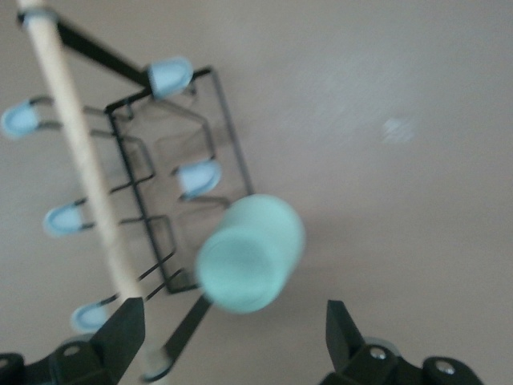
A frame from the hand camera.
Input: What's the range from the camera to the cup? [metres] Roughly is fine. Format: JSON
Output: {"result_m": 0.20}
